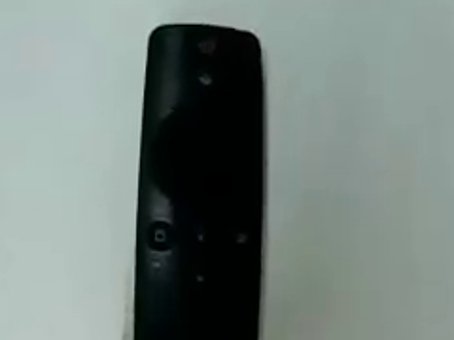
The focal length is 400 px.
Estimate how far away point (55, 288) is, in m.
0.122
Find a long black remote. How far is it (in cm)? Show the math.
Position in the image: (201, 131)
Edge pixels: (137, 253), (262, 258)
Apparent span = sqrt((262 - 137)^2 + (258 - 253)^2) = 125 px
Physical span: about 3.4 cm
Depth = focal length * physical span / apparent span = 400 * 3.4 / 125 = 10.9 cm
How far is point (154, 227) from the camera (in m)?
0.106
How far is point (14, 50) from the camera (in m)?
0.132
